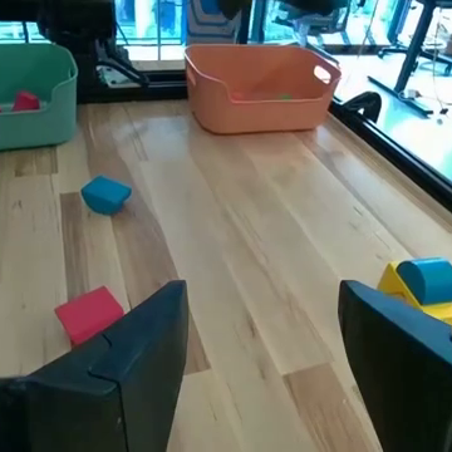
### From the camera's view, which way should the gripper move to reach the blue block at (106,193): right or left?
left

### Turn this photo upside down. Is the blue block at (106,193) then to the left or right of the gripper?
right

